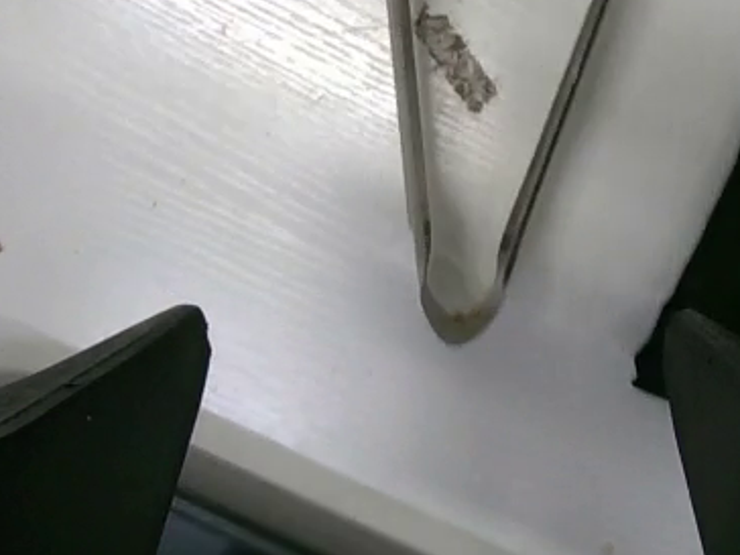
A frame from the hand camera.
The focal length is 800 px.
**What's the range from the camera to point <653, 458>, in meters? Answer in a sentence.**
It's 0.223 metres away.

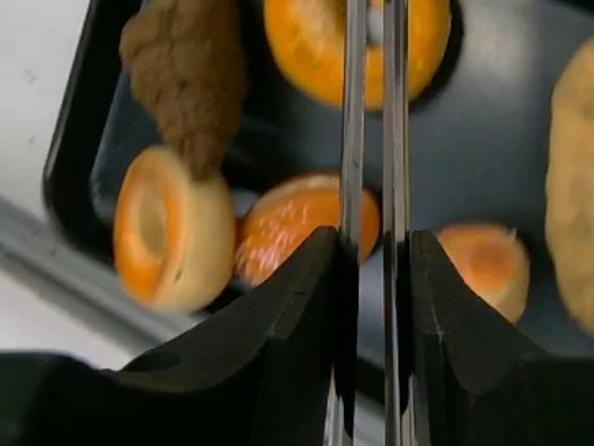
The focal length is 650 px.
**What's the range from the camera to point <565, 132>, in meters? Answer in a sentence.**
It's 0.266 metres away.

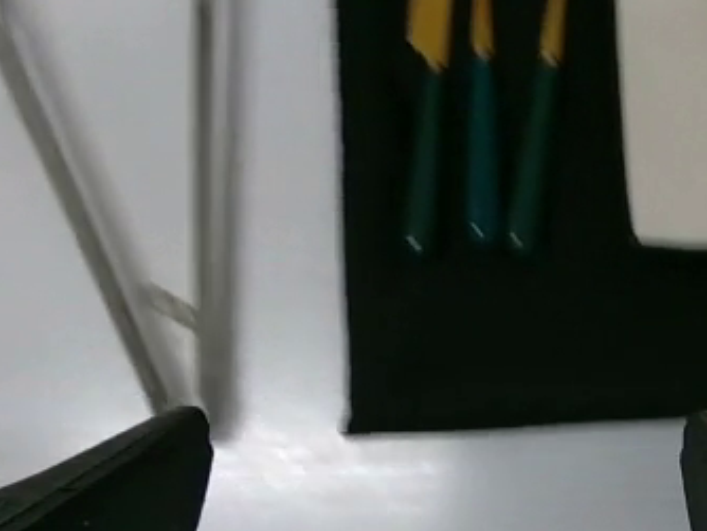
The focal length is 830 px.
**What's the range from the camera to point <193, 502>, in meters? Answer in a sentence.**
It's 0.149 metres away.

